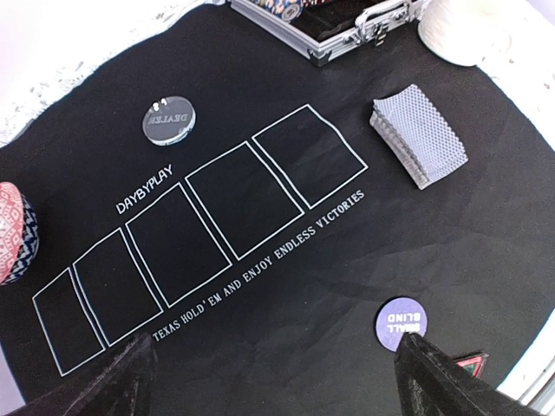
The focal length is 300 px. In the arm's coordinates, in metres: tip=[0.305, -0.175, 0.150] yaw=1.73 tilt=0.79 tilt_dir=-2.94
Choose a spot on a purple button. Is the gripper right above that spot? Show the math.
Purple button: at (401, 315)
Where the gripper would land: (285, 326)
Gap right in the picture ≈ 0.099 m
Gap up in the picture ≈ 0.002 m
Picture right, in the arm's axes = (cos(yaw), sin(yaw)) = (cos(1.73), sin(1.73)) = (-0.159, 0.987)
Picture up, in the arm's axes = (-sin(yaw), cos(yaw)) = (-0.987, -0.159)
Move = gap right · picture right + gap up · picture up = 0.099 · (-0.159, 0.987) + 0.002 · (-0.987, -0.159) = (-0.018, 0.097) m
Target = tip + move = (0.305, -0.175) + (-0.018, 0.097) = (0.287, -0.078) m
Distance to move = √((-0.018)² + 0.097²) = 0.099 m
Lined up (within 0.02 m)? 0.099 ≥ 0.02, so no
